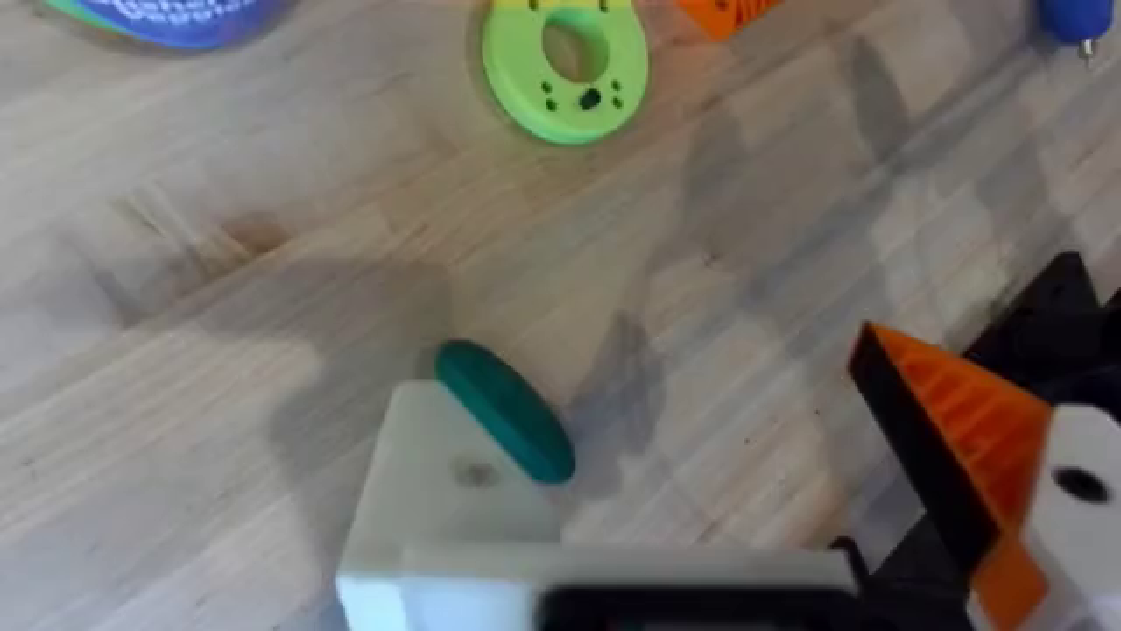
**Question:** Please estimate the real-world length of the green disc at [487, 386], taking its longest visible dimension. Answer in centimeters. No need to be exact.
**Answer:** 9

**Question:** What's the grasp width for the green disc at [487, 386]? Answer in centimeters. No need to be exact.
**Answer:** 3

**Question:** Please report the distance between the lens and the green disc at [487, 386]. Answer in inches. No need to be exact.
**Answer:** 11

